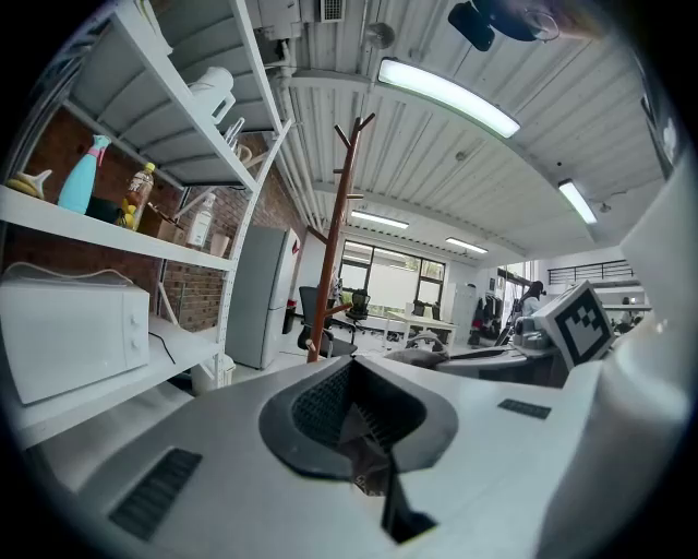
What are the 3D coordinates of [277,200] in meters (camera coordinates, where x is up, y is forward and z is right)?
(1.204, 2.328, -1.126)

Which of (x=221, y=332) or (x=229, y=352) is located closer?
(x=221, y=332)

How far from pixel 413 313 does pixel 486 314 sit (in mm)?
2769

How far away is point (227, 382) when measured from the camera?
796 millimetres

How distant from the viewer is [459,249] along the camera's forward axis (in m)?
4.36

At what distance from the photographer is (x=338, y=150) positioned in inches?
78.34

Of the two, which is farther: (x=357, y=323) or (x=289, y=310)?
(x=357, y=323)

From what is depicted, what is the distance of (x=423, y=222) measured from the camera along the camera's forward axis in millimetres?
3446

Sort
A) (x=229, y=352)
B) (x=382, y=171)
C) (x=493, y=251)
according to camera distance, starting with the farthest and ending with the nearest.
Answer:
(x=493, y=251)
(x=382, y=171)
(x=229, y=352)

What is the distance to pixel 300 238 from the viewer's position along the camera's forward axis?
4.02m

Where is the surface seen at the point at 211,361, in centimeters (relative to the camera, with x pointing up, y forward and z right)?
(-47.8, 70.0, -77.6)

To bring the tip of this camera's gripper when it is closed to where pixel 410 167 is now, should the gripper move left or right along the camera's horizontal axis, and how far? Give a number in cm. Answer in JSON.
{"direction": "right", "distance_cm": 87.8}

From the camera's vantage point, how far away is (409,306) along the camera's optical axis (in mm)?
3186

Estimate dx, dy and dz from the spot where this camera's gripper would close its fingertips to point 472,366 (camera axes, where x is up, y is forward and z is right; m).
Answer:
(-0.030, 0.012, 0.108)

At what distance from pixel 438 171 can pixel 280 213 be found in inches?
100.76

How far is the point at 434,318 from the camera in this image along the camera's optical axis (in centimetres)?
402.9

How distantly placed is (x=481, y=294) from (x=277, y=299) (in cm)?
588.5

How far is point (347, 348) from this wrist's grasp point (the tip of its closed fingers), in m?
1.62

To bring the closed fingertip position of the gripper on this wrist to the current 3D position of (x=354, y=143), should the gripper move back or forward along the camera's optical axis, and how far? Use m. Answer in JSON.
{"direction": "forward", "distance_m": 0.415}

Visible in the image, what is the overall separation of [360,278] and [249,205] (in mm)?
3745

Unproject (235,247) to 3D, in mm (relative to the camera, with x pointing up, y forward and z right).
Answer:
(144, 699, -554)

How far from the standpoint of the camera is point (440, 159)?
1760 millimetres

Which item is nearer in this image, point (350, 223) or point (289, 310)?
point (289, 310)

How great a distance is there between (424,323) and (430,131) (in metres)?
2.68

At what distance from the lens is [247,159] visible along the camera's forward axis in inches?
26.45

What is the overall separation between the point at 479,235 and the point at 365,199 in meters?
2.62

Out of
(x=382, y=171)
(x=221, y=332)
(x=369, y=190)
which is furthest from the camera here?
(x=369, y=190)
